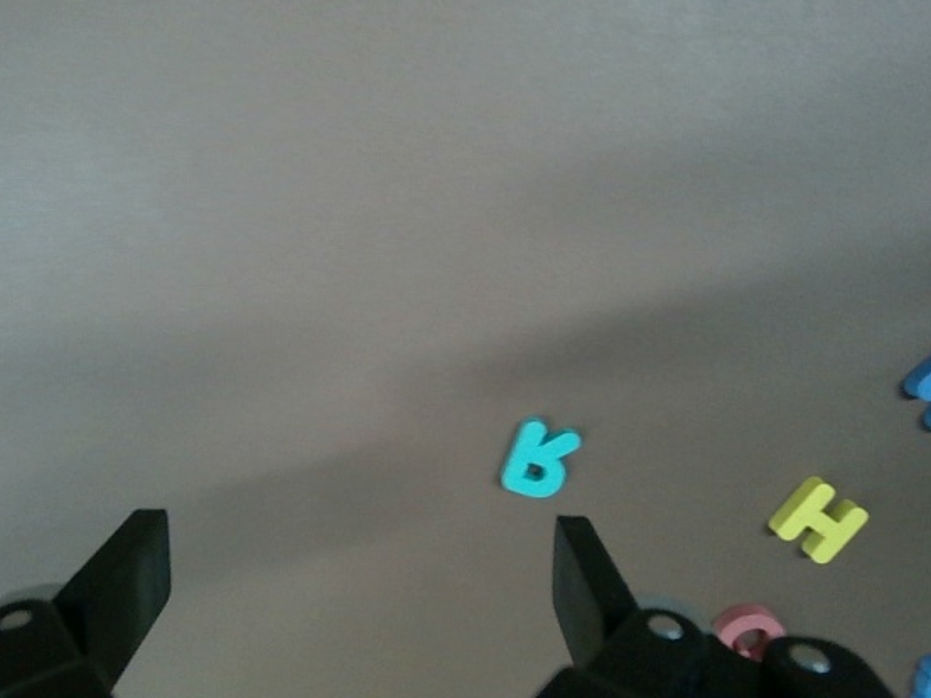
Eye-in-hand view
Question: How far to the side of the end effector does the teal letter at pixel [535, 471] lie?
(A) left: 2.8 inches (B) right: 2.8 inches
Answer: B

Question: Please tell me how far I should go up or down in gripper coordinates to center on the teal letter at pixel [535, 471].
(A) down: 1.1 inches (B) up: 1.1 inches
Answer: A

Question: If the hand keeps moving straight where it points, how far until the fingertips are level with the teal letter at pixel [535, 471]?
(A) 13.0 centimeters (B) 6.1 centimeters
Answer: A

